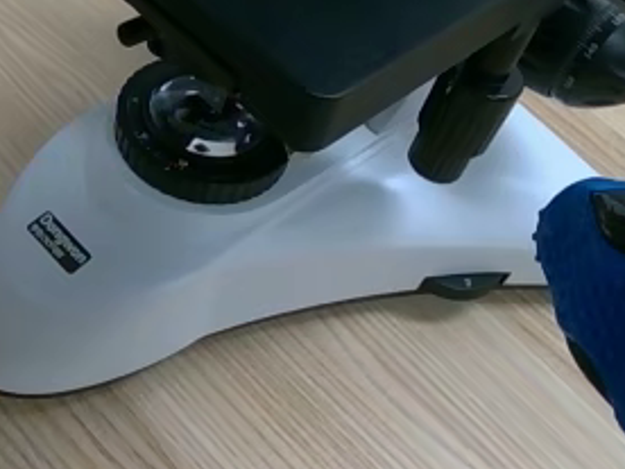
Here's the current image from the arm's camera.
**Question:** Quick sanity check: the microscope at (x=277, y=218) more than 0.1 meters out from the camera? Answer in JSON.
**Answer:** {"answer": true}

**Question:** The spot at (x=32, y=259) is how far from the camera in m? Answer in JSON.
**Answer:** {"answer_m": 0.297}

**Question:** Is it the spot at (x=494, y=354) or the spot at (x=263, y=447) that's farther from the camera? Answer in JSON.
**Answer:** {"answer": "spot at (x=494, y=354)"}

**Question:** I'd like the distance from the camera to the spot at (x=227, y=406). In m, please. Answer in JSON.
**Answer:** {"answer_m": 0.343}

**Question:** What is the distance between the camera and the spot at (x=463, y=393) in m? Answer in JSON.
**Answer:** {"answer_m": 0.379}

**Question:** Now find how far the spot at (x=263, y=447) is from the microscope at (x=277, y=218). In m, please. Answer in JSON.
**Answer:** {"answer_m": 0.088}

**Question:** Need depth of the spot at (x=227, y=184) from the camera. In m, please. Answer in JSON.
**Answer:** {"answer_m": 0.300}

